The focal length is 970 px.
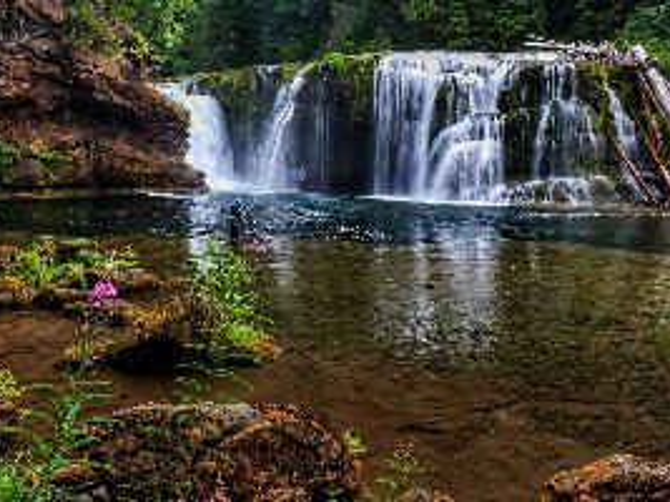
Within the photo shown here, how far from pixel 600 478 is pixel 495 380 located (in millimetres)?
3310

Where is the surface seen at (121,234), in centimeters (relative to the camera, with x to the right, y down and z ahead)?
(-426, -33, 1943)

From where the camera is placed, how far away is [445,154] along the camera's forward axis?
35776mm

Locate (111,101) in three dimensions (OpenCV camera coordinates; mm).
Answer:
(-7827, -5237, 34074)

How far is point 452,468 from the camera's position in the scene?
6.20 m

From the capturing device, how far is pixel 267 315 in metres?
11.2

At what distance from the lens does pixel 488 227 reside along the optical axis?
23.5m

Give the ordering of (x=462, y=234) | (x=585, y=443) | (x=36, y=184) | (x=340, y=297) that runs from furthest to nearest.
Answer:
1. (x=36, y=184)
2. (x=462, y=234)
3. (x=340, y=297)
4. (x=585, y=443)

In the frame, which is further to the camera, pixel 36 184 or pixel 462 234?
pixel 36 184

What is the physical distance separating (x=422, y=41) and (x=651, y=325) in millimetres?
46294

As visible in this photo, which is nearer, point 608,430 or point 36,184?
point 608,430

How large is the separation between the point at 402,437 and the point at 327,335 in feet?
11.1

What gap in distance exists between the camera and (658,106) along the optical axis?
116 feet

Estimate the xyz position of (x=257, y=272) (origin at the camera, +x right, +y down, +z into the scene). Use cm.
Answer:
(-117, 32, 1461)

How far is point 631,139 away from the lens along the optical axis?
3493 centimetres

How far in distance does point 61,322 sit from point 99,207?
16.6m

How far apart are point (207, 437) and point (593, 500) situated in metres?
2.03

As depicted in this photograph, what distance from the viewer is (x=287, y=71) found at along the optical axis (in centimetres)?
4077

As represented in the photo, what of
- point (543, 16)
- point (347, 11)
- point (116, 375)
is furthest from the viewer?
point (347, 11)

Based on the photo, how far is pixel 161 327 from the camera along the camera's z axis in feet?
27.9

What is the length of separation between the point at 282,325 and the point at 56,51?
2481 cm

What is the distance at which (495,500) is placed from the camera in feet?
18.7
